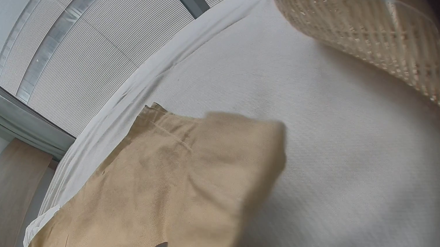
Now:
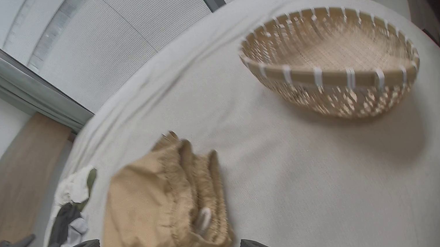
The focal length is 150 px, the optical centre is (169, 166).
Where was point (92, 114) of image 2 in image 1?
[75, 137]
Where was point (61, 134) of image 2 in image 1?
[40, 162]
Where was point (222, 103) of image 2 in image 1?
[238, 97]
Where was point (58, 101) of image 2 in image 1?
[37, 126]
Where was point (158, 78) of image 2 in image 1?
[136, 89]
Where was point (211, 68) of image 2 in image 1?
[205, 58]
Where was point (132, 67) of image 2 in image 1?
[114, 85]
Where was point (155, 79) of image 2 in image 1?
[133, 90]
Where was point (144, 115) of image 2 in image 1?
[113, 137]
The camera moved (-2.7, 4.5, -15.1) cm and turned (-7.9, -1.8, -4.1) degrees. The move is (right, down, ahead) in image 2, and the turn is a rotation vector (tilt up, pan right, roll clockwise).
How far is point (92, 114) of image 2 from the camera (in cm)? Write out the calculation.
Match in image 1: (75, 137)
Lens distortion: too large to triangulate
Depth: about 123.8 cm
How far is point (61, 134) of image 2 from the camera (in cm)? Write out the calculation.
Match in image 1: (40, 162)
Lens distortion: too large to triangulate
Depth: about 116.7 cm
